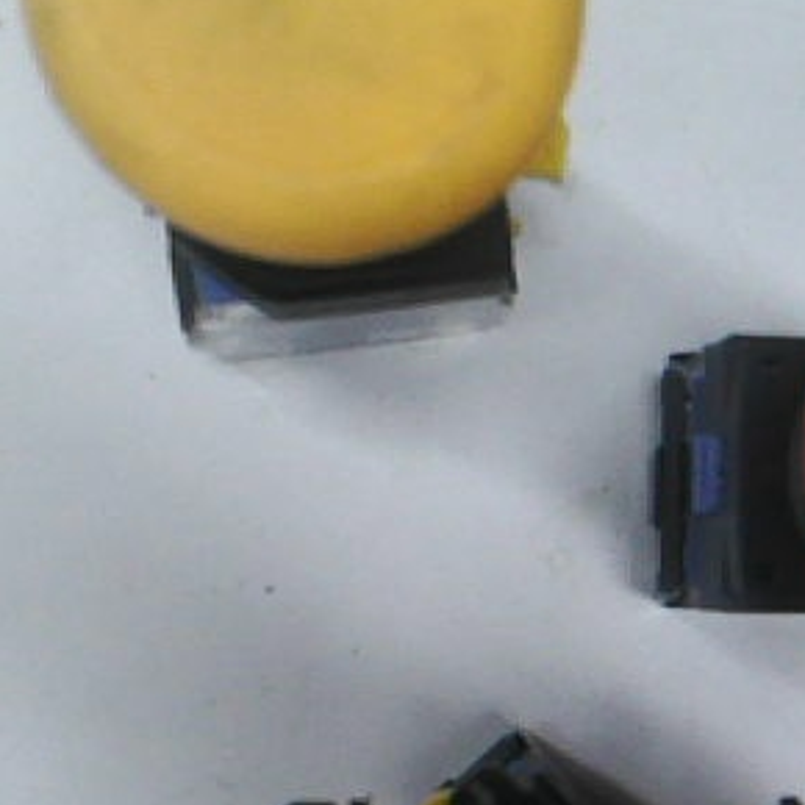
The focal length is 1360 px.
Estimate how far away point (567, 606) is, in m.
0.173
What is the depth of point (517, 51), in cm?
9.5
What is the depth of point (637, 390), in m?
0.174
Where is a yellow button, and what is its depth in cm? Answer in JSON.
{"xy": [309, 123], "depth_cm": 9.4}
